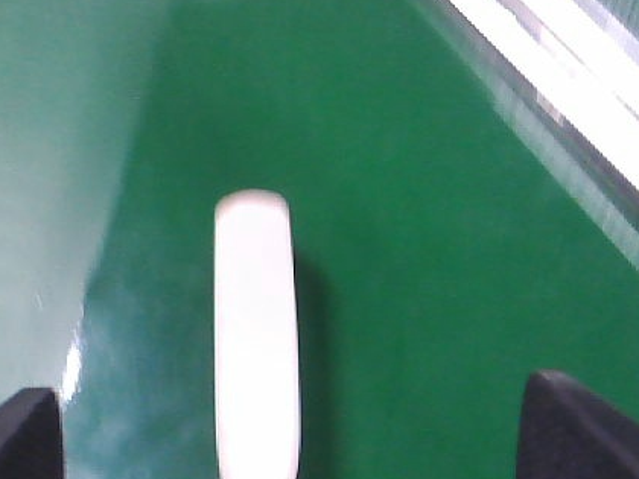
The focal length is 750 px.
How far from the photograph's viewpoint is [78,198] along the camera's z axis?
43.6cm

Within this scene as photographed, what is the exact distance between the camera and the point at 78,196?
0.437m

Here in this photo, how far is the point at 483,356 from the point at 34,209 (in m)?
0.265

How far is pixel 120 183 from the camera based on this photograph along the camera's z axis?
0.442 meters

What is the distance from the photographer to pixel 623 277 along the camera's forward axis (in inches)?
16.68

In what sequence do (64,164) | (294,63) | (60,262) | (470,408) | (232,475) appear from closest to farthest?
(232,475), (470,408), (60,262), (64,164), (294,63)

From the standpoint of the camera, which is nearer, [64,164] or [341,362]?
[341,362]

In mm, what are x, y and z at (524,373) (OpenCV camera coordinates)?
(106, 69, 396)

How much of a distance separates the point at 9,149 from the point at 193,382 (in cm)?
18.7

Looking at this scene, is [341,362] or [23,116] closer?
[341,362]

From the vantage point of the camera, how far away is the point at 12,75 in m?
0.475

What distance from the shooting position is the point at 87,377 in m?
0.388

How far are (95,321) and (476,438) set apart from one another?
20.8 cm

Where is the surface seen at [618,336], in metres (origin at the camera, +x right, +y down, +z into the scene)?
(0.157, 0.051, 0.407)

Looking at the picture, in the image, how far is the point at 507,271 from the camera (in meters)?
0.423

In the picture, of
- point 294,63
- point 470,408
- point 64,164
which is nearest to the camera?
point 470,408

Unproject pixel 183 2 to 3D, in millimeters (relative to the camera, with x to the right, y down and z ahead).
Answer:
(-92, -160, 507)

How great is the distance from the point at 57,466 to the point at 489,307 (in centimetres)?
33.1

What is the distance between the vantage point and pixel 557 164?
45.7cm

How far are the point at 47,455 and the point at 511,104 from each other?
16.67 inches

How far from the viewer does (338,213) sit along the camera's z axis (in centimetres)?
43.6

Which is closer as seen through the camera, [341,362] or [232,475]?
[232,475]

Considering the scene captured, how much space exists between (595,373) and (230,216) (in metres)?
0.205
